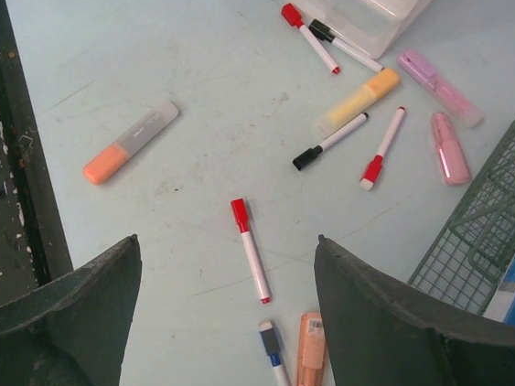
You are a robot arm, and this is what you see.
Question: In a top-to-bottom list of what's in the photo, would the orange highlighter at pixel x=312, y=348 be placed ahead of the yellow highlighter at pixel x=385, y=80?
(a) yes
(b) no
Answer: (b)

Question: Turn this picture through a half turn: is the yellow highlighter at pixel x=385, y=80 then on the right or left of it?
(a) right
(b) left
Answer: (b)

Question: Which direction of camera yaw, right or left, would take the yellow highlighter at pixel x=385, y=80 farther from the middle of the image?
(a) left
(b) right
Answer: (a)

